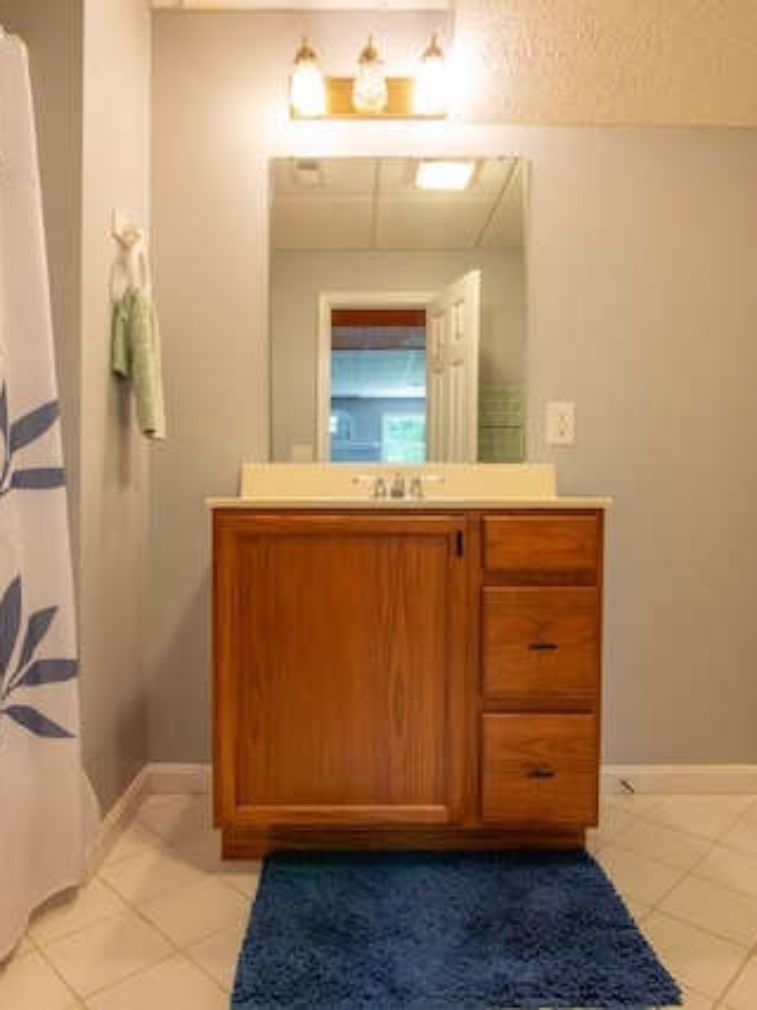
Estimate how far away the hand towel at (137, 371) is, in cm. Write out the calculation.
Endpoints: (135, 285), (145, 437)
Actual span ≈ 38.8 cm
Apparent span = √((145 - 135)² + (437 - 285)²) = 152 px
Focal length ≈ 620 px
Distance from the camera = focal length × actual span / apparent span = 620 × 38.8 / 152 = 158.3 cm
